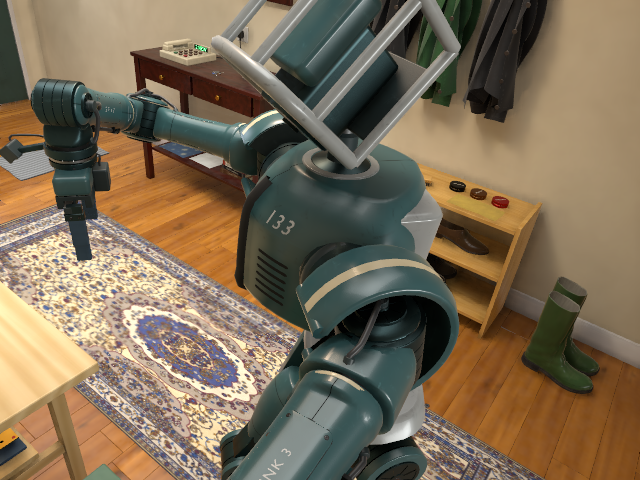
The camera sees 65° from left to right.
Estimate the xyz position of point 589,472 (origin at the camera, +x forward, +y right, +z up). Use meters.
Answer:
(1.783, 0.957, -0.826)

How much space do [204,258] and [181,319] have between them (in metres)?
0.474

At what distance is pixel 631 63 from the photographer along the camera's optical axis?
182.6 cm

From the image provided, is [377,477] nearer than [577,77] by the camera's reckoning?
Yes

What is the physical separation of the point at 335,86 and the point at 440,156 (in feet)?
6.651

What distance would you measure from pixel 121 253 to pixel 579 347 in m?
2.282

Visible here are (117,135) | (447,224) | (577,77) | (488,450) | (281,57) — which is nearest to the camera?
(281,57)

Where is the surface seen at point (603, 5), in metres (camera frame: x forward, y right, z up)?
(1.807, 1.021, 0.844)

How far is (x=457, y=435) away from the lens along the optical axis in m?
1.856

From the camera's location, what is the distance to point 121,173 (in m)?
3.326

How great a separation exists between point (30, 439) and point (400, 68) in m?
1.770

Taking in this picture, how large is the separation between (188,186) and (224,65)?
0.838m

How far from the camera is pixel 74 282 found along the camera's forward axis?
7.772ft

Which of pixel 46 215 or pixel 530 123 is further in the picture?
pixel 46 215

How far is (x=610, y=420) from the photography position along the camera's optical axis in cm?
198.6

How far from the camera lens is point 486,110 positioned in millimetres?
2142

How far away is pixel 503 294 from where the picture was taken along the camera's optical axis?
2.334 meters

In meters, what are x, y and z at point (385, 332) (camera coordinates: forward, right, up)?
(0.475, 0.062, -0.088)

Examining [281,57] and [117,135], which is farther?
[117,135]

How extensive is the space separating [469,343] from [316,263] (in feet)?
6.200

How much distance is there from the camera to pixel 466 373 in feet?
6.966

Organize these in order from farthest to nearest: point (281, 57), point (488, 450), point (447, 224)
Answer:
1. point (447, 224)
2. point (488, 450)
3. point (281, 57)

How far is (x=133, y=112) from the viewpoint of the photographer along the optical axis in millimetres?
883
